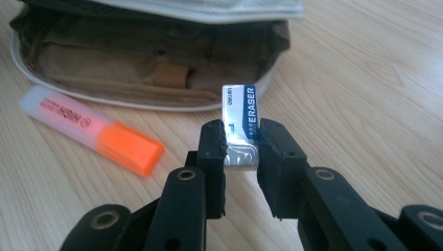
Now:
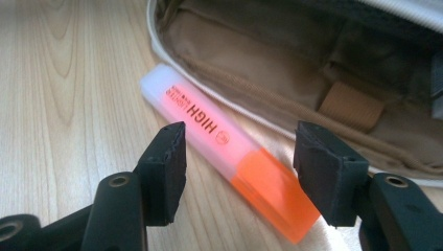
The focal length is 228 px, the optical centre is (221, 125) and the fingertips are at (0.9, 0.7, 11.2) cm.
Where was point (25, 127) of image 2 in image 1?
out of view
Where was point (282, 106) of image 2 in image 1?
[131, 89]
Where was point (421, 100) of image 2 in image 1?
[219, 59]
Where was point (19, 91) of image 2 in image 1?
out of view
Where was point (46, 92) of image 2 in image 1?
out of view
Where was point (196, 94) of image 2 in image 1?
[63, 99]
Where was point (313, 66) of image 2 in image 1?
[149, 57]
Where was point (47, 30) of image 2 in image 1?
out of view
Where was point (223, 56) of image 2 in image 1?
[84, 69]
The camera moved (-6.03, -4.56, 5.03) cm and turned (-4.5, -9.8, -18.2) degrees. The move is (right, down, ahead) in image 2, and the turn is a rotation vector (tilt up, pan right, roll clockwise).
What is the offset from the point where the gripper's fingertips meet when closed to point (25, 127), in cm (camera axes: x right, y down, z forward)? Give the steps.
In image 1: out of view, so can't triangulate
Depth by eye ≈ 14.6 cm
Right of the camera ≈ -12.7 cm
Down from the camera ≈ 0.1 cm
From the fingertips = (right, down, depth) - fingertips = (-12.7, 0.1, 14.6) - (0.9, 0.7, 11.2) = (-13.6, -0.6, 3.4) cm
If I closed now, would that point be between the fingertips? no
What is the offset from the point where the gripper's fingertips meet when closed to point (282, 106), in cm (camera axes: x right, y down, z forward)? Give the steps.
In image 1: (131, 89)
Lens distortion: small
Corrected for the turn = (131, 89) rotated by (4.5, 9.8, 18.2) degrees = (190, 53)
Shift in x = 190 - 282 = -92 px
Pixels from centre = 190 - 221 = -31 px
Depth = (focal length × move right - pixels from centre × move ahead) / shift = (228 × (-6.03) - (-31) × 5.03) / (-92) = (-1374.84 - (-155.93)) / (-92) = -1218.91 / (-92) = 13.2 cm
Right of the camera = (x - centre x) × depth / focal length = (282 - 221) × 13.2 / 228 = 3.5 cm
Down from the camera = (y - centre y) × depth / focal length = (106 - 125) × 13.2 / 228 = -1.1 cm
From the fingertips = (right, down, depth) - fingertips = (3.5, -1.1, 13.2) - (0.9, 0.7, 11.2) = (2.6, -1.8, 2.0) cm
If I closed now, would that point be between the fingertips? no
